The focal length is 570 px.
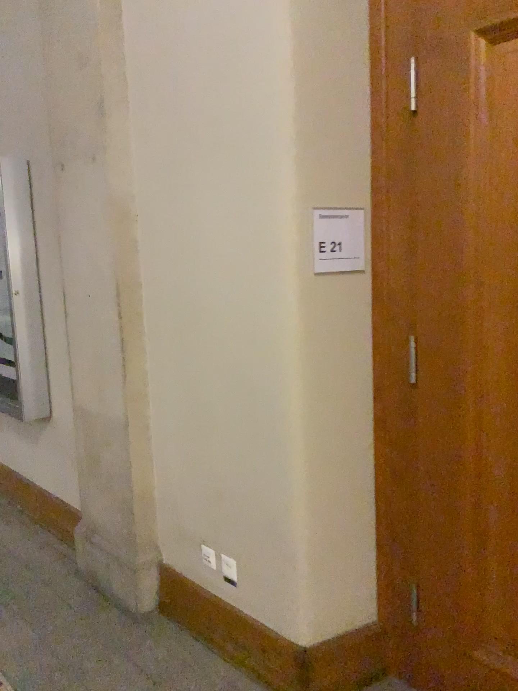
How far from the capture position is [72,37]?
2482 mm

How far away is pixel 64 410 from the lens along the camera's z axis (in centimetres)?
327

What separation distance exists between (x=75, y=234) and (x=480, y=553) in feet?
7.00

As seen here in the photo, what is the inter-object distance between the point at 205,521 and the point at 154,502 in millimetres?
341

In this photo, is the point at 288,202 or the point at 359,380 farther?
the point at 359,380

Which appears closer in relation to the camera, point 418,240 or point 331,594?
point 418,240

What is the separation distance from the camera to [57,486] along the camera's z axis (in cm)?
345

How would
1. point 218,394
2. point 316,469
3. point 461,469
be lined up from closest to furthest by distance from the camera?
point 461,469 → point 316,469 → point 218,394

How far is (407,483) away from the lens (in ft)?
6.59

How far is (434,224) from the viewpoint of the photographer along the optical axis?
5.93 ft

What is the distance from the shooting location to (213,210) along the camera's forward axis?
2.11m

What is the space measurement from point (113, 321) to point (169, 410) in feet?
1.51

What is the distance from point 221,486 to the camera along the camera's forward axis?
7.45 ft

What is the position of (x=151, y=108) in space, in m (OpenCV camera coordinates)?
(-0.43, -0.93, 2.32)

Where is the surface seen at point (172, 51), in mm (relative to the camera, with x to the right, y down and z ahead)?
(-323, -1086, 2170)

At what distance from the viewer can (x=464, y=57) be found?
1.67 m

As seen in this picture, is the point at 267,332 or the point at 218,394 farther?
the point at 218,394

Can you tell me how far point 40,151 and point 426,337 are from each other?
2.16 m

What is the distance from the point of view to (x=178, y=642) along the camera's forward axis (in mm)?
2422

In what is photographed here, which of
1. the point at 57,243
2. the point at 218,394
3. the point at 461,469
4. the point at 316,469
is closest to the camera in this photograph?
the point at 461,469

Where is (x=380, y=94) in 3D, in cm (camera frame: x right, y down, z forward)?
(40, -80, 189)

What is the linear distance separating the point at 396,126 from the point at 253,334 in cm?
84

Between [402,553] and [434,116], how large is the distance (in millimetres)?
1493
